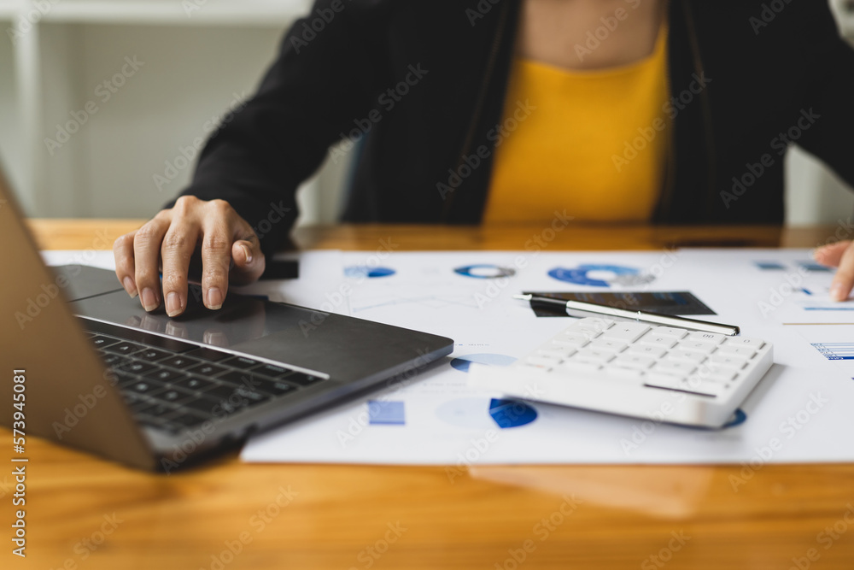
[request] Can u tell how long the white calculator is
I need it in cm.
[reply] 16 cm
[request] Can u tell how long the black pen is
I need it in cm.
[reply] 15 cm
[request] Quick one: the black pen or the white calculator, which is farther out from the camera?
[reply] The black pen
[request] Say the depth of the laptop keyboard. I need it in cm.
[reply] 61 cm
